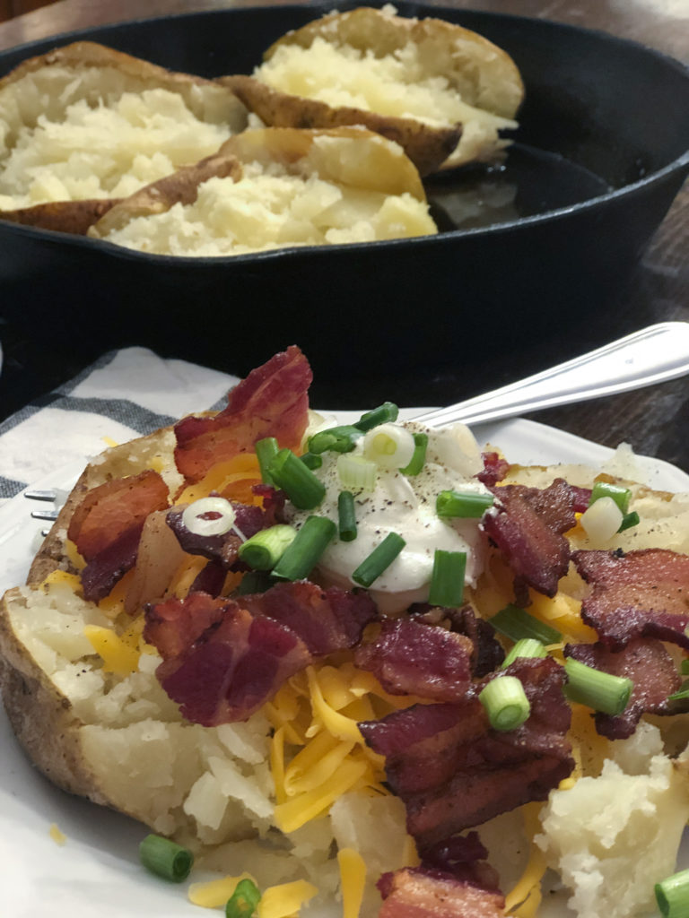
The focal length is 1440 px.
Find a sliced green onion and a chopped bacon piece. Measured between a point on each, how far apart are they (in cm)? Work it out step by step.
Sliced green onion: at (597, 688), depth ≈ 29.0 cm
Chopped bacon piece: at (248, 645), depth ≈ 29.1 cm
Difference across the image ≈ 7.1 cm
Depth difference = 29.1 - 29.0 = 0.1 cm
Total distance = sqrt(difference across the image^2 + depth difference^2) = sqrt(7.1^2 + 0.1^2) = 7.1 cm
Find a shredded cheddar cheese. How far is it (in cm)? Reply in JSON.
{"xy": [215, 891], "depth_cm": 28.1}
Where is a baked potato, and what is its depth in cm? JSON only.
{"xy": [275, 196], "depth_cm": 49.9}
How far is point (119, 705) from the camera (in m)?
0.30
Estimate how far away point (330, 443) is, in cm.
31.8
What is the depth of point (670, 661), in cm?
29.9
